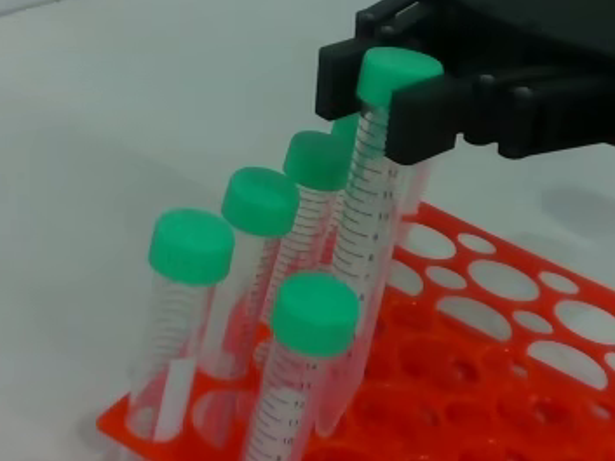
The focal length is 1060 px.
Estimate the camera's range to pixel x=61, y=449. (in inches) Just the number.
14.0
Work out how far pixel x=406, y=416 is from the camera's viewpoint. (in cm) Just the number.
33.4
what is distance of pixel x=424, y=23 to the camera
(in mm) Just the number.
319
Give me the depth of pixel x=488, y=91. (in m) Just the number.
0.288
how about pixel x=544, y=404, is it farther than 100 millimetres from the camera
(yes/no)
yes
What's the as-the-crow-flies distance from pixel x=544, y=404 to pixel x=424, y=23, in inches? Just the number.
5.5
